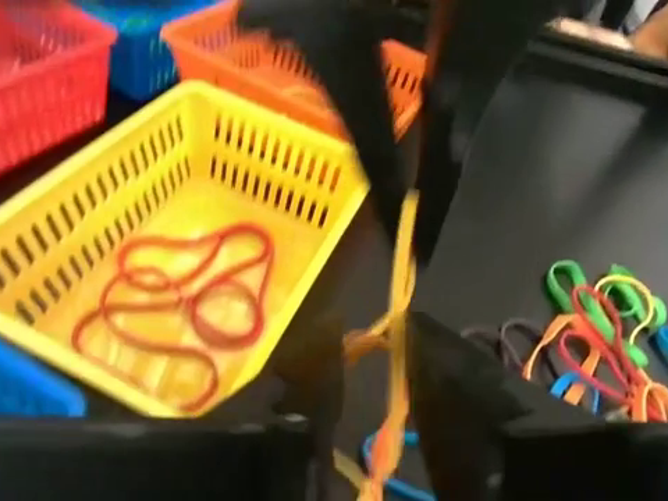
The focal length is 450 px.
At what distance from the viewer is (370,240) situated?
26.9cm

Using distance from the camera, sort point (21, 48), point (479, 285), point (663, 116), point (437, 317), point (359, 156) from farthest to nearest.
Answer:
point (663, 116)
point (21, 48)
point (479, 285)
point (437, 317)
point (359, 156)

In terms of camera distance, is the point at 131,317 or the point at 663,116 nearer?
the point at 131,317

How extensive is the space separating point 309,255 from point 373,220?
0.178 feet

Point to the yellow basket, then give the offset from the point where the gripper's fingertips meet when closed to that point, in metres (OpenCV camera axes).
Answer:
(50, 265), offset (-0.130, -0.014, 0.080)

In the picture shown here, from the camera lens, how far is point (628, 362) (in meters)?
0.233

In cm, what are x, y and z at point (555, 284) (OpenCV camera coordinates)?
(13.2, 2.0, 26.8)

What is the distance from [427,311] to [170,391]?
0.135 m

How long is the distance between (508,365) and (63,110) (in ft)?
0.913

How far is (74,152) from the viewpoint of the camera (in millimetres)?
267

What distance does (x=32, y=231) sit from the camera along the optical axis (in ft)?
0.584

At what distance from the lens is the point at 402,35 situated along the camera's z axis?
445mm

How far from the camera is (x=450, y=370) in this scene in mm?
74

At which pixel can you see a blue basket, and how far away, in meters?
(139,50), 0.270 meters

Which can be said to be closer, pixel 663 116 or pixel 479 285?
pixel 479 285

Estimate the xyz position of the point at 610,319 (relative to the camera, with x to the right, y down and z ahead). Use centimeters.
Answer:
(16.0, 4.0, 26.0)

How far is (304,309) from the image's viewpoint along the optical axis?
23.0cm

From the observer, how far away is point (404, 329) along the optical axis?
0.099 metres

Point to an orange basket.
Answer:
(252, 63)

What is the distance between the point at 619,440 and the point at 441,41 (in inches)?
3.33
